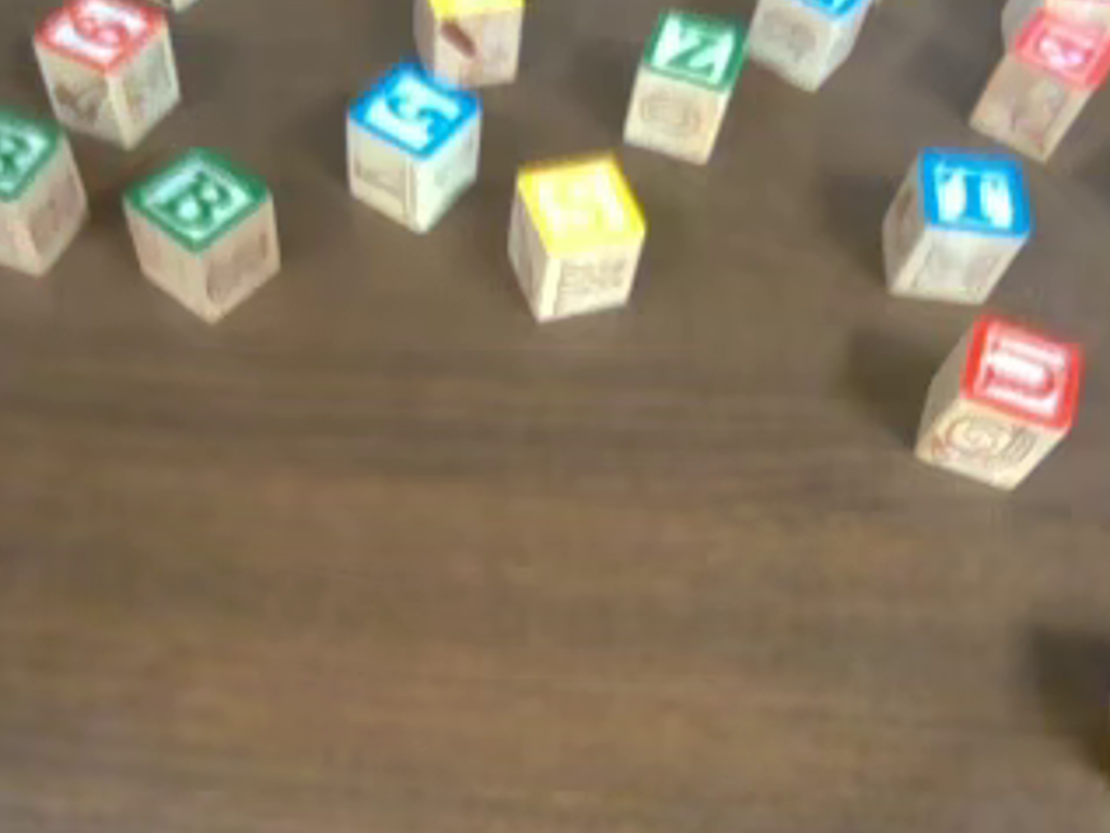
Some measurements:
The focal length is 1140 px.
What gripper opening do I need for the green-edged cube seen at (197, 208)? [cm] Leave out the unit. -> 4.1
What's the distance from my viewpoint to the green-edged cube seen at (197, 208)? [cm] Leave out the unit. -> 31.6
